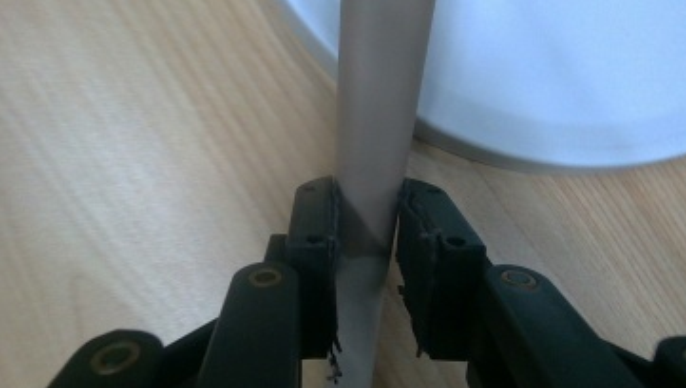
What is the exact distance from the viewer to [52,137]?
117 millimetres

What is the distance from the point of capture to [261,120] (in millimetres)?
126

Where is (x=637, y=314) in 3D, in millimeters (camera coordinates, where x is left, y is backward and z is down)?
(-93, -133, 38)

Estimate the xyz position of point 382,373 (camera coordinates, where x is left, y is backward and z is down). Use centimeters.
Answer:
(-1.1, -12.0, 5.2)

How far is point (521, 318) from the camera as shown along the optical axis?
0.062 metres

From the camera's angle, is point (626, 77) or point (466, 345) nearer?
point (466, 345)

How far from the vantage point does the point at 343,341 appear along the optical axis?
0.097 m

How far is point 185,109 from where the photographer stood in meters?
0.123

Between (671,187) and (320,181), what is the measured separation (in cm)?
11.9

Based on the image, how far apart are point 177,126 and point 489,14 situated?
0.329 ft

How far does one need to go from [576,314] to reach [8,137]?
14.7 cm

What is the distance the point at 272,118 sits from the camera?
12.6 centimetres

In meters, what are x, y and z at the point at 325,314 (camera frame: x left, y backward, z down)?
(0.003, -0.079, 0.023)

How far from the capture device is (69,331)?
0.113 m

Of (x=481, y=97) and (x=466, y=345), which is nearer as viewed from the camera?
(x=466, y=345)

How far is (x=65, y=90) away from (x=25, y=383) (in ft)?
0.277

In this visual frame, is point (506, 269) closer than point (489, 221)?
Yes

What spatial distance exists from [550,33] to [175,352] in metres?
0.134

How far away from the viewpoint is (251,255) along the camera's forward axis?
0.398 feet

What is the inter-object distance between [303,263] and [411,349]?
0.217ft

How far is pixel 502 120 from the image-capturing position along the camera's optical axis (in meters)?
0.124
